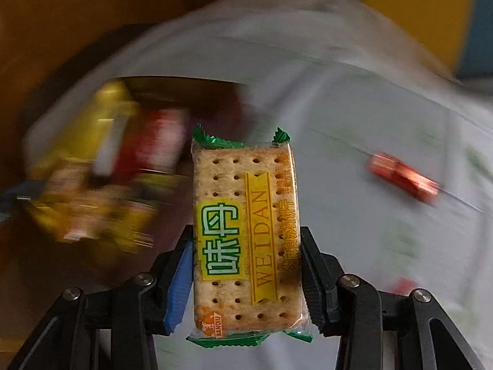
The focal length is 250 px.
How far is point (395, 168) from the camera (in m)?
0.253
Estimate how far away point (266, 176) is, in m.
0.112
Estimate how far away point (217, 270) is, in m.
0.098
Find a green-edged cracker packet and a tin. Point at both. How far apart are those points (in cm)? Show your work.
Green-edged cracker packet: at (246, 235), depth: about 10.3 cm
Tin: at (93, 141), depth: about 37.4 cm
Offset in the image plane: about 27.1 cm
Depth offset = 37.4 - 10.3 = 27.1 cm
Straight-line distance = sqrt(offset in the image plane^2 + depth offset^2) = sqrt(27.1^2 + 27.1^2) = 38.3 cm
